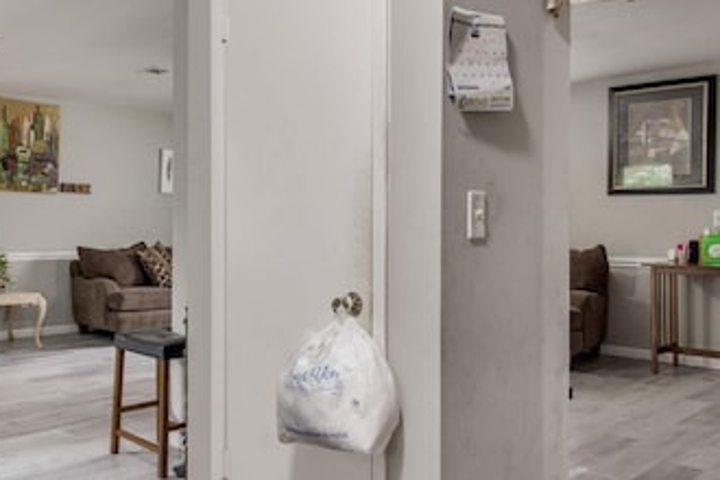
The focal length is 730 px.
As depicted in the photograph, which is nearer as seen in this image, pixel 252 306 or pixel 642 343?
pixel 252 306

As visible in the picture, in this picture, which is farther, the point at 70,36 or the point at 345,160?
the point at 70,36

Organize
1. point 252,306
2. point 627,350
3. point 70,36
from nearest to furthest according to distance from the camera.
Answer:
point 252,306 → point 70,36 → point 627,350

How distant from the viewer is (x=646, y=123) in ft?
21.0

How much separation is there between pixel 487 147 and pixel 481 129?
0.05m

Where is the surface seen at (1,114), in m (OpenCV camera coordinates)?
(-3.40, -1.20, 6.52)

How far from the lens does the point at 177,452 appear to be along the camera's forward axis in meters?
3.47

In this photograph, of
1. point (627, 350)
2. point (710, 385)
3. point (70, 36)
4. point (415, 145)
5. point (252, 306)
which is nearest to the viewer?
point (415, 145)

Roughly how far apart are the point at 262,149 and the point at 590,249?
15.5 ft

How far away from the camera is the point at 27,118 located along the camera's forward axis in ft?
22.1

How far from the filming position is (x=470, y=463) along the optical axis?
6.36 feet

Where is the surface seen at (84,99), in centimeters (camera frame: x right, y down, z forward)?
(-280, -143, 710)

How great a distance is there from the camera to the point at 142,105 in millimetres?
7635

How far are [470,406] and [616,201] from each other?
5053mm

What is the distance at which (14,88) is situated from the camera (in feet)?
20.8

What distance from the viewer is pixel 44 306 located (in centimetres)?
649

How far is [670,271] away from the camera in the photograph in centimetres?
591

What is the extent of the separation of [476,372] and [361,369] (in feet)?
1.03

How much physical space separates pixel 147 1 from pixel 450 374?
3083 mm

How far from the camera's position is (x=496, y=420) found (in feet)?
6.67

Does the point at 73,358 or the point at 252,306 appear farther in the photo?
the point at 73,358

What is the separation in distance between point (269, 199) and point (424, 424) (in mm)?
809

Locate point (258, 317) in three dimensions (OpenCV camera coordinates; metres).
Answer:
(-0.32, 0.24, 2.25)
